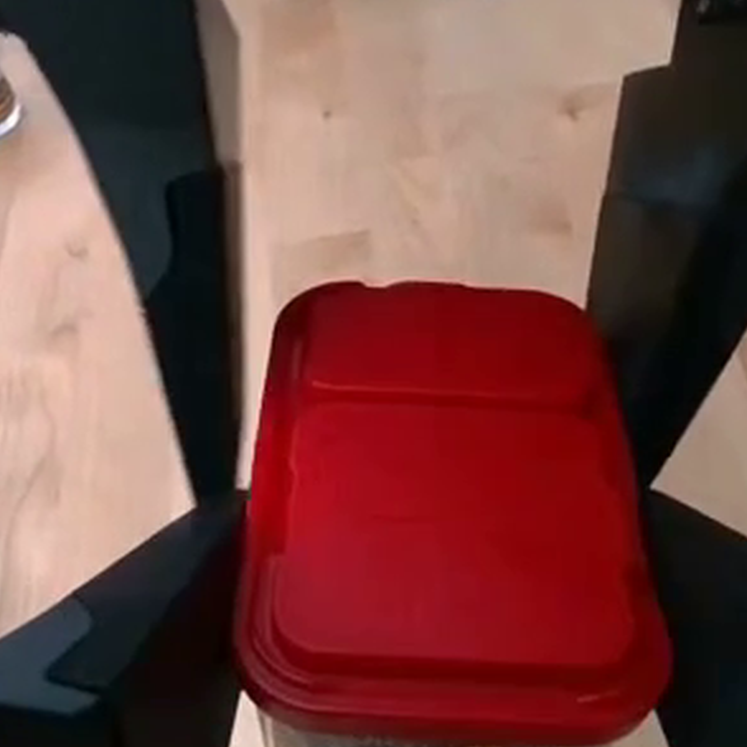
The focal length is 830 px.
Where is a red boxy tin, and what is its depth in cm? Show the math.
Position in the image: (450, 644)
Endpoints: (245, 565), (644, 565)
Span in pixels = 644 - 245 = 399 px
Physical span ≈ 4.3 cm
Distance = focal length × physical span / span in pixels = 830 × 4.3 / 399 = 8.9 cm
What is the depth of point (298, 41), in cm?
49.5
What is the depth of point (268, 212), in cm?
41.6
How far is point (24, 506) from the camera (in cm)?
33.6
